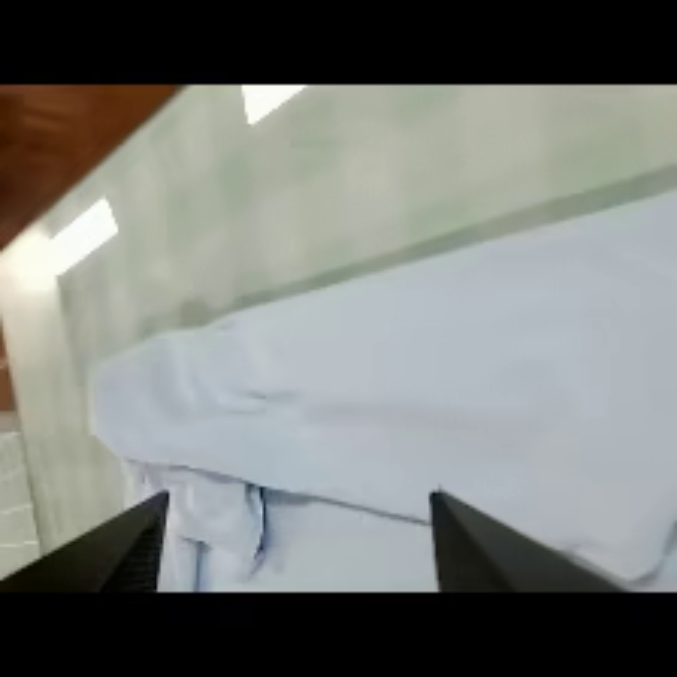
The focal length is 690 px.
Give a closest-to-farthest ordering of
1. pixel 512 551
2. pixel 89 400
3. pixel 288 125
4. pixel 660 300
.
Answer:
pixel 512 551 < pixel 660 300 < pixel 288 125 < pixel 89 400

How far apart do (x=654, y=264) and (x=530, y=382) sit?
70 mm

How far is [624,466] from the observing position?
0.898ft

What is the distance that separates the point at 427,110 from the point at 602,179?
0.094m

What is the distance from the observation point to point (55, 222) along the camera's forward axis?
2.290ft

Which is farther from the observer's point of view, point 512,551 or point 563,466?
point 563,466

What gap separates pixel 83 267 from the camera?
65.9 centimetres

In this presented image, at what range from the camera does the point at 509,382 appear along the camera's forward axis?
308mm

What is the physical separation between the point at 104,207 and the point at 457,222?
0.382 metres

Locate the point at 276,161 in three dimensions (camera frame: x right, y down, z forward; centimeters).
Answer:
(-1.0, -12.8, 41.4)

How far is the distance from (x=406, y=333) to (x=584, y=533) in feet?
0.404

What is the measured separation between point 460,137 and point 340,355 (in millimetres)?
130

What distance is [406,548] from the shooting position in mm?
372

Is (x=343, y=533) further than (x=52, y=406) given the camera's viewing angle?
No

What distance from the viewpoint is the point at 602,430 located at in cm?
27.9

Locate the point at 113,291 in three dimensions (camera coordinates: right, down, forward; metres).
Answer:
(-0.160, -0.075, 0.615)

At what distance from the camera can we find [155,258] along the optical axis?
21.44 inches

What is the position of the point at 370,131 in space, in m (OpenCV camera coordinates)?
(0.039, -0.125, 0.353)

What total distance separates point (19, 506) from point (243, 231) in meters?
0.620

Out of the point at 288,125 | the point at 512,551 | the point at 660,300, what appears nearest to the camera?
the point at 512,551

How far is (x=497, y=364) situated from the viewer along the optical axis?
31.1 cm

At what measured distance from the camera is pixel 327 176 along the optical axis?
0.381m

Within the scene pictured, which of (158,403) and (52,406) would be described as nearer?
(158,403)
